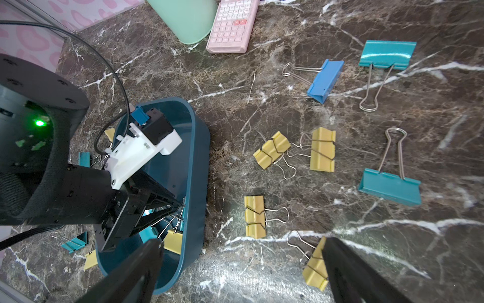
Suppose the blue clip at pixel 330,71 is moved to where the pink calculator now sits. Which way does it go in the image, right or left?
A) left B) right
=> A
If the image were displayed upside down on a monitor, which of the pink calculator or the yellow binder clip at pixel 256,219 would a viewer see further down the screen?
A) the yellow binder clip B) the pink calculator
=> B
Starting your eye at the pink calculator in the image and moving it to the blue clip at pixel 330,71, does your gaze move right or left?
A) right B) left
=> A
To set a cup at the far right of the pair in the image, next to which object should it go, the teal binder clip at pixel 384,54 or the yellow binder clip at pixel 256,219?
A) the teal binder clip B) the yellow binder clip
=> A
